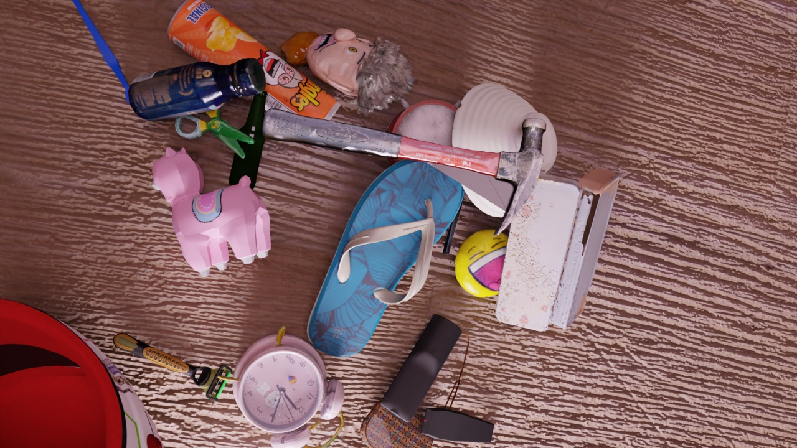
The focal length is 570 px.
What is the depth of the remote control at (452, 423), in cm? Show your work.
Edge pixels: (423, 420), (492, 434)
Physical size parallel to the image plane ≈ 9.3 cm
Size in pixels = sqrt((492 - 423)^2 + (434 - 420)^2) = 70 px
Depth = focal length * physical size / size in pixels = 570 * 9.3 / 70 = 75.7 cm
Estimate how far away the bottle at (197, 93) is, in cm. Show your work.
Edge pixels: (129, 103), (263, 72)
Physical size parallel to the image plane ≈ 16.0 cm
Size in pixels = sqrt((263 - 129)^2 + (103 - 72)^2) = 138 px
Depth = focal length * physical size / size in pixels = 570 * 16.0 / 138 = 66.1 cm
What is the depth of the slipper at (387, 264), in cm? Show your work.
Edge pixels: (435, 168), (312, 343)
Physical size parallel to the image plane ≈ 26.5 cm
Size in pixels = sqrt((435 - 312)^2 + (343 - 168)^2) = 214 px
Depth = focal length * physical size / size in pixels = 570 * 26.5 / 214 = 70.6 cm
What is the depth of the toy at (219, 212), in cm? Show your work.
Edge pixels: (170, 147), (222, 270)
Physical size parallel to the image plane ≈ 15.9 cm
Size in pixels = sqrt((222 - 170)^2 + (270 - 147)^2) = 134 px
Depth = focal length * physical size / size in pixels = 570 * 15.9 / 134 = 67.6 cm
